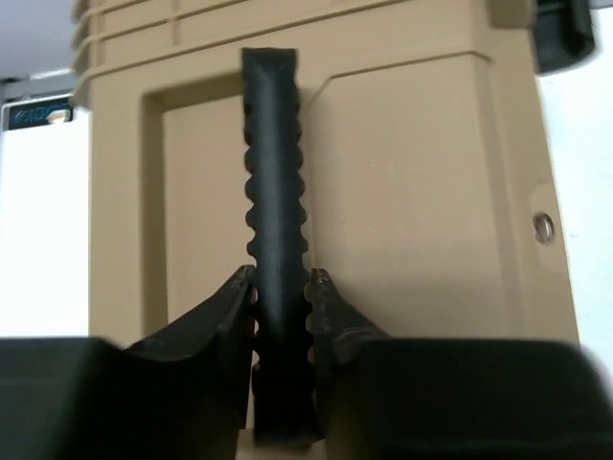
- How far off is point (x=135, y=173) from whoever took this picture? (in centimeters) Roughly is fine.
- 19 cm
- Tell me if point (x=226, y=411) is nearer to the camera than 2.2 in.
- no
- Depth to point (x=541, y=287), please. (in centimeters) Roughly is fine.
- 15 cm
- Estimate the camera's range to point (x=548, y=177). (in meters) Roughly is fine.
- 0.16 m
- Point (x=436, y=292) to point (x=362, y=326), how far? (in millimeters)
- 69 mm
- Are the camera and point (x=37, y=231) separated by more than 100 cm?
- no
